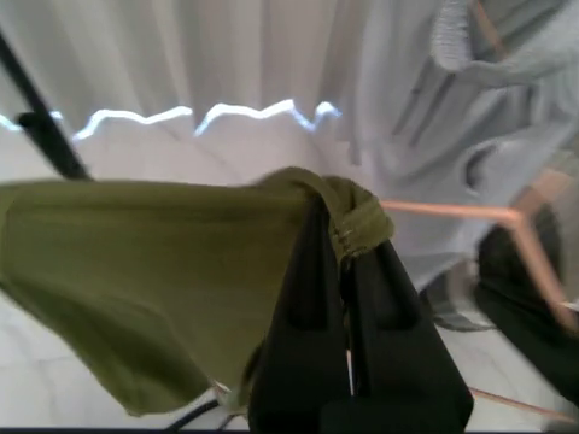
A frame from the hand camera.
**Question:** Guess how far pixel (x=495, y=118) is from the lens.
**Answer:** About 0.41 meters.

**Question:** Estimate the real-world distance between pixel (x=105, y=157) and pixel (x=322, y=145).
**Answer:** Estimated: 0.76 meters.

**Question:** How far away does pixel (x=156, y=57) sit from the point where this was shot?
**Answer:** Roughly 1.20 meters.

